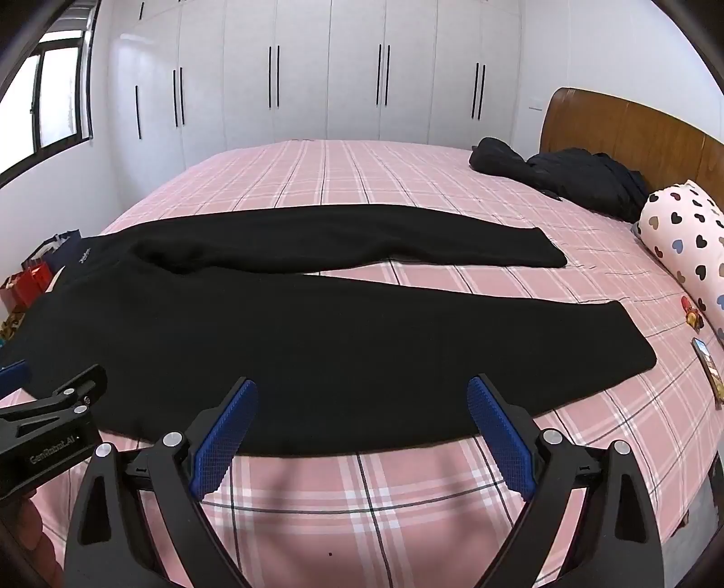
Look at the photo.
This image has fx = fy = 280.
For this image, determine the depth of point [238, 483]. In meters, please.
0.143 meters
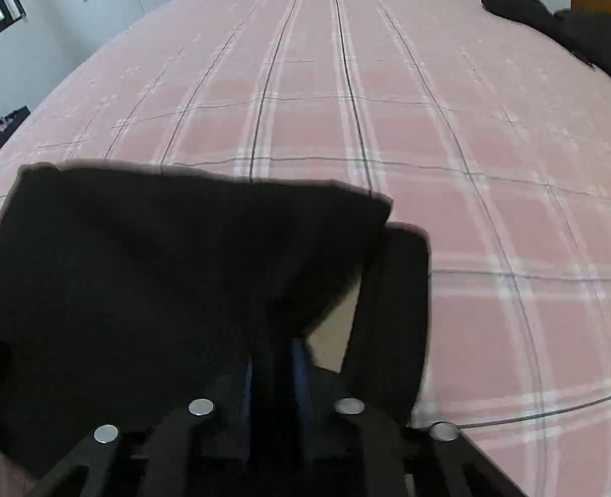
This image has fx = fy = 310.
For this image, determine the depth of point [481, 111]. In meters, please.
0.243 meters
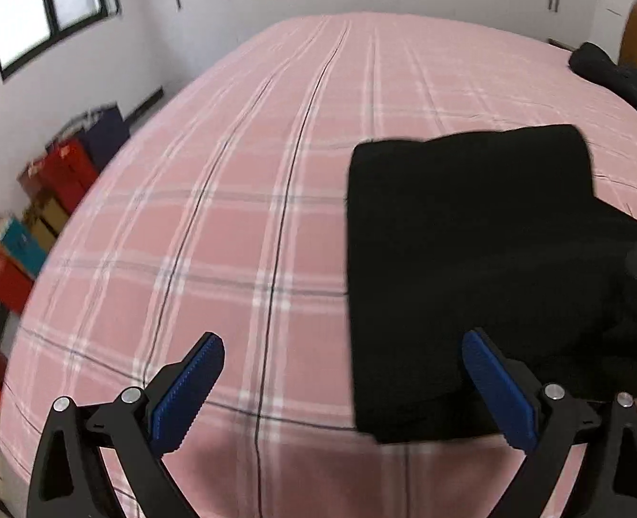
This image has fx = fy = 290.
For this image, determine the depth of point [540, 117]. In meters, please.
0.339 meters
